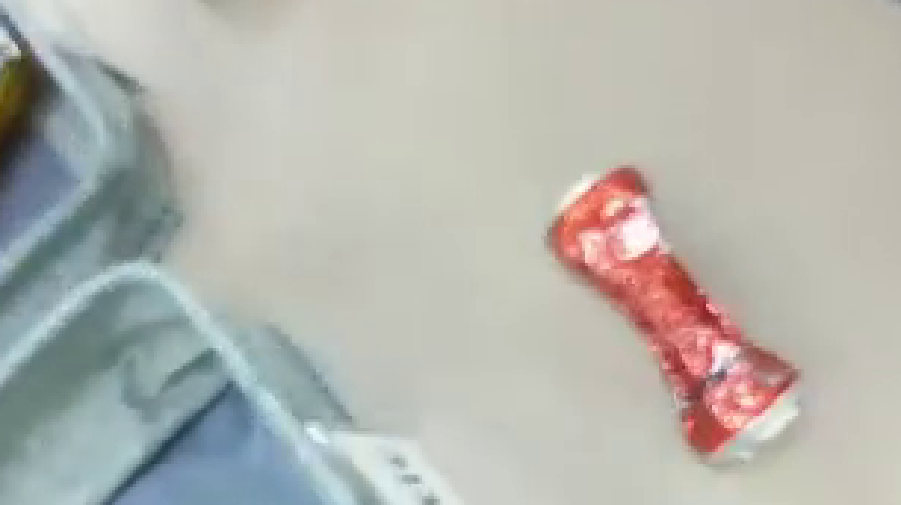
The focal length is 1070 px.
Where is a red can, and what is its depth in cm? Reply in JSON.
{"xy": [669, 311], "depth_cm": 41.5}
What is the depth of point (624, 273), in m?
0.43
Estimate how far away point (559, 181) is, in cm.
49.0
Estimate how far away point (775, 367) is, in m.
0.40
